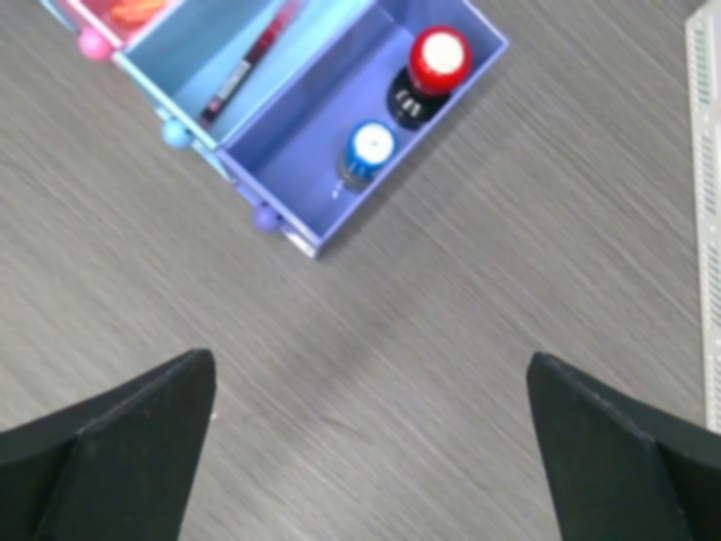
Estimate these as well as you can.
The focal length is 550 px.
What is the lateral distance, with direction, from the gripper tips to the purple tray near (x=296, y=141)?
5.4 centimeters to the left to line up with the purple tray near (x=296, y=141).
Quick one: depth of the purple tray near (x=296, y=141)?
Estimated at 36.9 centimeters.
